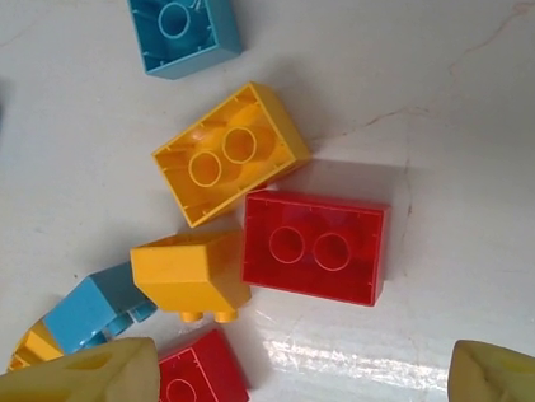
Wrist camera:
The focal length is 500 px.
### The red block located at [313, 246] stays where it is. Does the yellow block located at [247, 141] need to move up or down in the image to get there?
down

### Considering only width, is the yellow block located at [247, 141] narrow enough to pass between fingers opened to 1cm? (yes/no)
no

### The red block located at [313, 246] wider than 1.4cm? (yes/no)
yes

